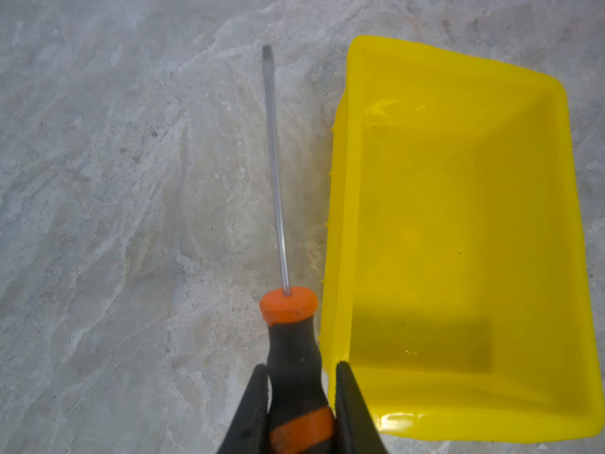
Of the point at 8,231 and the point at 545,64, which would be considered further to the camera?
the point at 545,64

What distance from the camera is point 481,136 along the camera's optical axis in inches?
10.31

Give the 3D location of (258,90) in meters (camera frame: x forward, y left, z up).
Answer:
(0.254, 0.044, 0.127)

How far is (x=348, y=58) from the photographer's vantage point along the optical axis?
188mm

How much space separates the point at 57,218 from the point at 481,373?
14.95 inches

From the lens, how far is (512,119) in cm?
23.5

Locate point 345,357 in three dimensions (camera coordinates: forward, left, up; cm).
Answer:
(14.6, -2.5, -7.1)

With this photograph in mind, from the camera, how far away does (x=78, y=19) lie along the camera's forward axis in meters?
0.24

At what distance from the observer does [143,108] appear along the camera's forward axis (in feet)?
0.77

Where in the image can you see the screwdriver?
[292, 354]

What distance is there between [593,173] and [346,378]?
39.6 cm

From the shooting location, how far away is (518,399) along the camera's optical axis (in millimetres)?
181

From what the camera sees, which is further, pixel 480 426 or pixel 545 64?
pixel 545 64

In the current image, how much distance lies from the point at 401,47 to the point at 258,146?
13.8 centimetres

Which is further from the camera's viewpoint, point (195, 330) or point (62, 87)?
point (62, 87)

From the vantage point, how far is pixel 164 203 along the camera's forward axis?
8.64 inches

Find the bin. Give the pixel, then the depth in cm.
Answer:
[452, 426], 14.8 cm

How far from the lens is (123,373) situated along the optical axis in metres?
0.19

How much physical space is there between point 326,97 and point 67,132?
237 millimetres
